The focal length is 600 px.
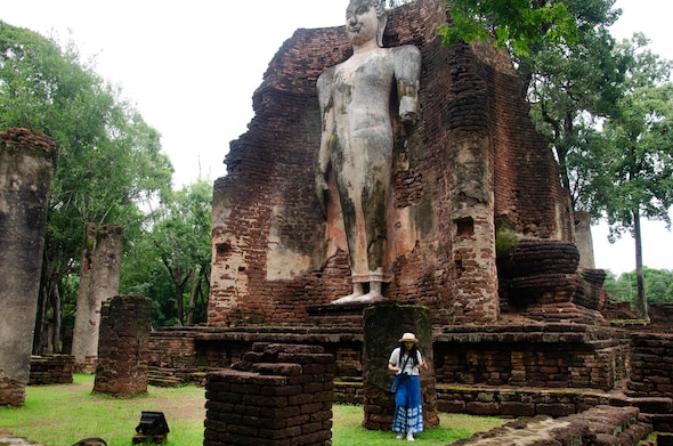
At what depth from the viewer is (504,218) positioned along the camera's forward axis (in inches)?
454

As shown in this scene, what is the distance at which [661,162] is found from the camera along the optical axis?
72.1 feet

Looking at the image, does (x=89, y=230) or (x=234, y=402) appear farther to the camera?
(x=89, y=230)

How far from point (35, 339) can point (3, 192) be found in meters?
14.6

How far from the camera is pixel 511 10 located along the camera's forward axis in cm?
693

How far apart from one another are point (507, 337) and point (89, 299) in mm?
12208

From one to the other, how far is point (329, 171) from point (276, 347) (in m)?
8.82

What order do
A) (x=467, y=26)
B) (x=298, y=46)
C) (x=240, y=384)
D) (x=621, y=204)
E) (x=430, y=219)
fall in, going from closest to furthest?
(x=240, y=384) → (x=467, y=26) → (x=430, y=219) → (x=298, y=46) → (x=621, y=204)

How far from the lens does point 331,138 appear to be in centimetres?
1331

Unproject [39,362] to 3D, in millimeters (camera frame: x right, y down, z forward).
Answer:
(-6016, 2817, 12054)

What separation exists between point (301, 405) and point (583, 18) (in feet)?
48.7

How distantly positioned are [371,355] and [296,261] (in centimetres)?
718

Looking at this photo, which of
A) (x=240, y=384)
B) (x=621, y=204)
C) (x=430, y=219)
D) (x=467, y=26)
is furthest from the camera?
(x=621, y=204)

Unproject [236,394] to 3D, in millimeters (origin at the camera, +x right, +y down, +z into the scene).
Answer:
(-746, 1279, 4465)

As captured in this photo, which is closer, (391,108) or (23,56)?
(391,108)

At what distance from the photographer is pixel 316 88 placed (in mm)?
14488

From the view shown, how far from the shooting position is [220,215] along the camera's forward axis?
44.2 feet

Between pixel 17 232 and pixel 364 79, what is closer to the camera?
pixel 17 232

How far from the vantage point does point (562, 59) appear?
51.2 feet

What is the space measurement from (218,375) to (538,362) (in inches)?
188

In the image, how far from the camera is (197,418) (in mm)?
7123

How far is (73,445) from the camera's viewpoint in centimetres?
486

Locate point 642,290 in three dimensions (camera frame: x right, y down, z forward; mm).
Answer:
(11436, 2512, 22390)
